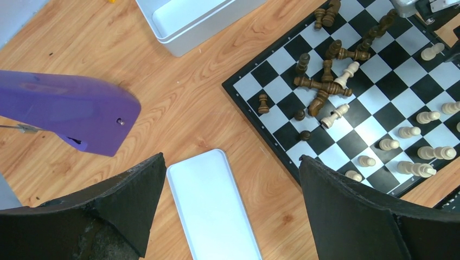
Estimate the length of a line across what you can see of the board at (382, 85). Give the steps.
Actual span ≈ 27.9 cm
Endpoints: (283, 164), (440, 40)
Span in the image = √((440 − 283)² + (164 − 40)²) = 200 px
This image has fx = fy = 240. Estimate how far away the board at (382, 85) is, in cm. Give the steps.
Distance from the camera = focal length × actual span / span in the image = 240 × 27.9 / 200 = 33.5 cm
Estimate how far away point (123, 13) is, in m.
0.42
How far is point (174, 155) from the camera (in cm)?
38.4
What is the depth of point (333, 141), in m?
0.33
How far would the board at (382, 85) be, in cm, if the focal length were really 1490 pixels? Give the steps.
Distance from the camera = focal length × actual span / span in the image = 1490 × 27.9 / 200 = 207.9 cm
